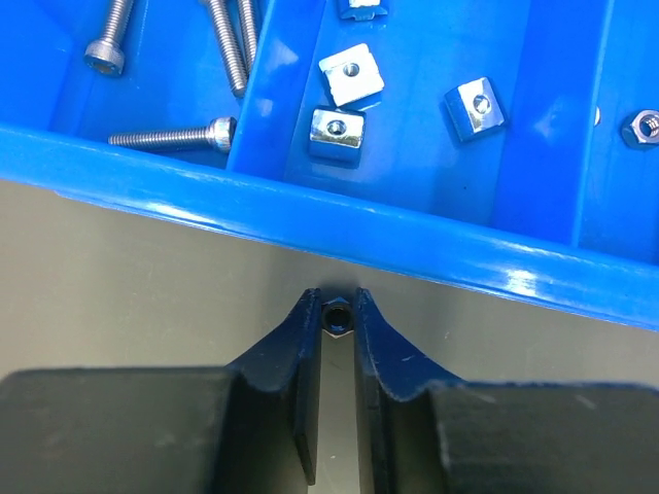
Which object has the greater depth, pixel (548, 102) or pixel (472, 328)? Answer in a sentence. Pixel (472, 328) is deeper.
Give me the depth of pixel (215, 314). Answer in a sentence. Its depth is about 15.0 cm.
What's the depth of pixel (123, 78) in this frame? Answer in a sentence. The camera is 15.4 cm from pixel (123, 78).
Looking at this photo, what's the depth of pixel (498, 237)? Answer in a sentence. The depth is 8.7 cm.
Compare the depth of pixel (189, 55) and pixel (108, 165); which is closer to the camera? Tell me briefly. Pixel (108, 165), by the look of it.
